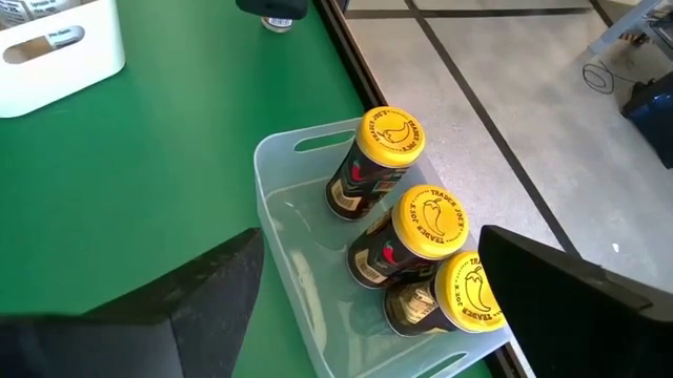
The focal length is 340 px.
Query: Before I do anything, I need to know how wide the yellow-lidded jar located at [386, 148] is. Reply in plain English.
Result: 4.4 cm or so.
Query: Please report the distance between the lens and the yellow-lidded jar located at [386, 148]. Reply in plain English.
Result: Approximately 24.5 cm.
